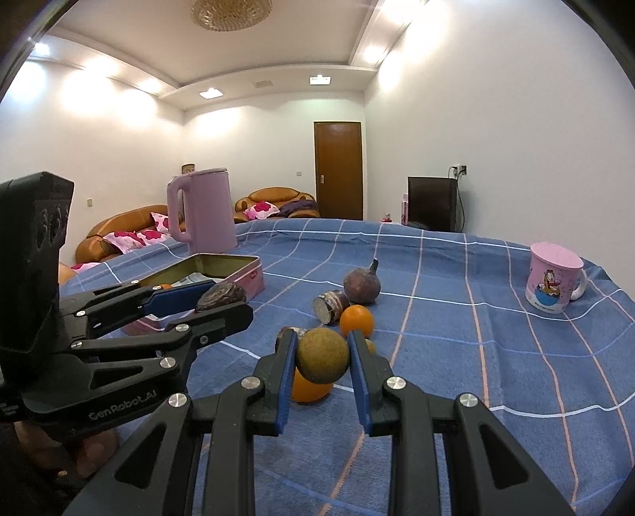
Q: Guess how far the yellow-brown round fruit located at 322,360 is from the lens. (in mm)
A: 100 millimeters.
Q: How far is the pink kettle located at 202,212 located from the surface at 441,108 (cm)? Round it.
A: 200 centimeters.
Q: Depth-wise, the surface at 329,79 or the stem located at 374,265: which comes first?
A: The stem located at 374,265.
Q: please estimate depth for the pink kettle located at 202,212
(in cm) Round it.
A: 53 centimeters.
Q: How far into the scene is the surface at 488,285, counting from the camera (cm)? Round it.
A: 34 centimeters.
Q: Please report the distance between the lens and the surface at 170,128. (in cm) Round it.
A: 323 centimeters.
